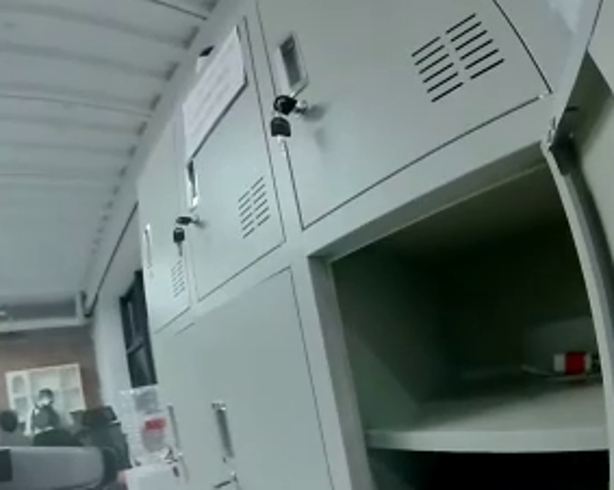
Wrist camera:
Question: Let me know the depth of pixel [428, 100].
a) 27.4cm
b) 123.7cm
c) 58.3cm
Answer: a) 27.4cm

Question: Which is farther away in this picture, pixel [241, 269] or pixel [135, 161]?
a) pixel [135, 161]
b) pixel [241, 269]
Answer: a) pixel [135, 161]

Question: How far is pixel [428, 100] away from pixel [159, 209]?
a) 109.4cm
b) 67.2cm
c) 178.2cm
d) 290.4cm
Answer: b) 67.2cm

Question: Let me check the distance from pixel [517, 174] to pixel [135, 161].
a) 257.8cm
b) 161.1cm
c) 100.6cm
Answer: a) 257.8cm

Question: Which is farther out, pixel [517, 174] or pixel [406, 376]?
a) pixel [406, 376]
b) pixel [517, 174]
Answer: a) pixel [406, 376]

